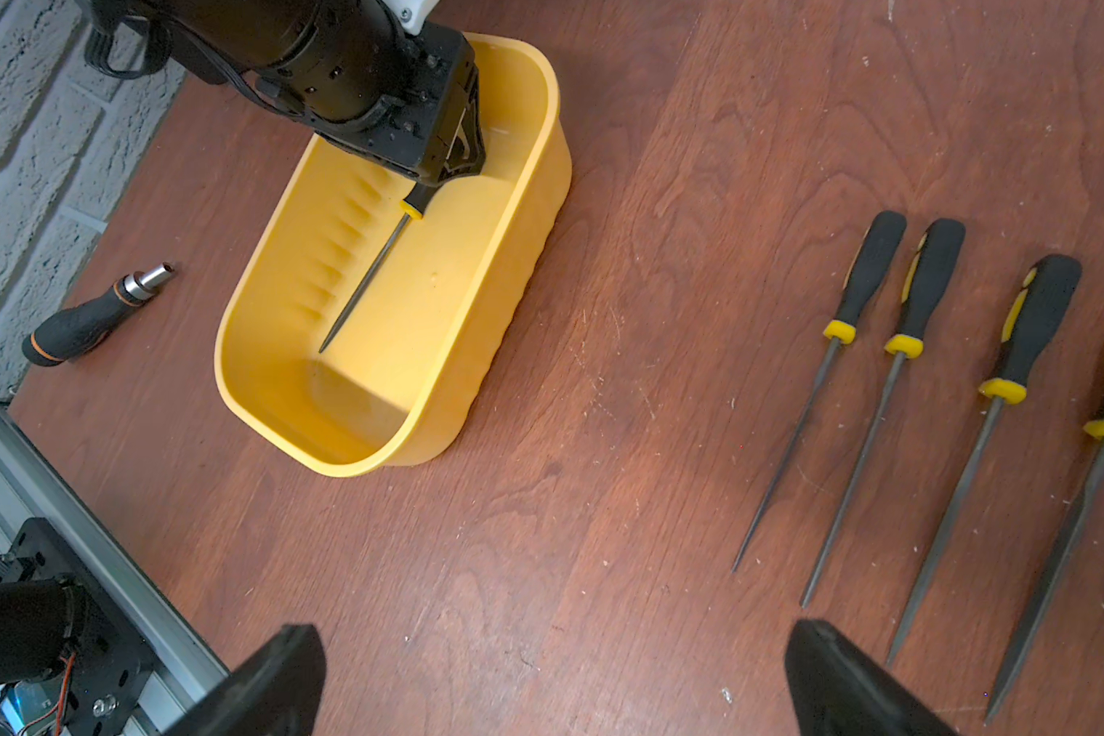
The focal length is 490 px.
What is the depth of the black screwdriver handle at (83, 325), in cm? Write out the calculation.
Actual span ≈ 14.7 cm
Edges: (26, 358), (174, 275)
Apparent span = sqrt((174 - 26)^2 + (358 - 275)^2) = 170 px
Distance from the camera = focal length * actual span / apparent span = 490 * 14.7 / 170 = 42.4 cm
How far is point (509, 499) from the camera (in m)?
0.279
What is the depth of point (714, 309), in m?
0.265
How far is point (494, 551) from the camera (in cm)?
27.5
